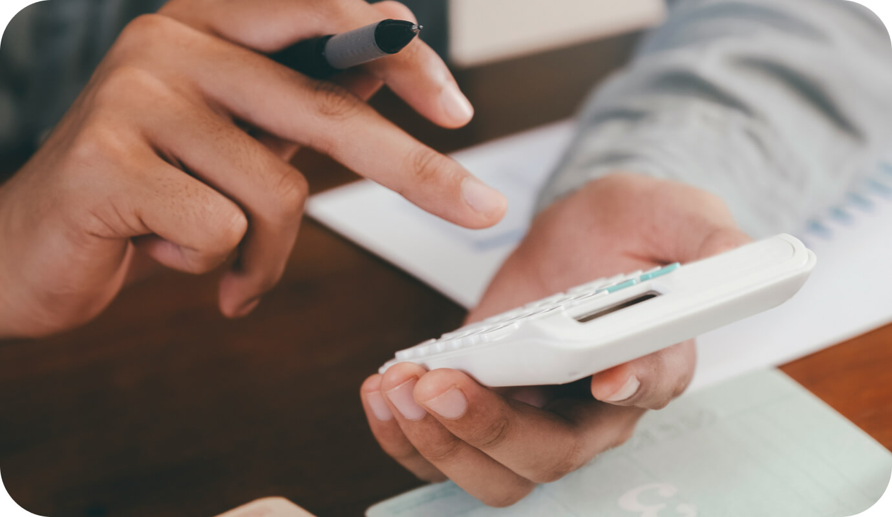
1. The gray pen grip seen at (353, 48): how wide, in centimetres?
roughly 1.2cm
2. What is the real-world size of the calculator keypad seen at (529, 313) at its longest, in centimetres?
roughly 8.8cm
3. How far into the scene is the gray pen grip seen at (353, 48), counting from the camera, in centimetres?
roughly 32.7cm
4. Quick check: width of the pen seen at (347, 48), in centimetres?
roughly 1.2cm
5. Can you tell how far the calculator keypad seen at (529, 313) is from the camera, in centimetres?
roughly 28.3cm
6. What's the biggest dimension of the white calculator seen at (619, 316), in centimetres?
roughly 11.9cm
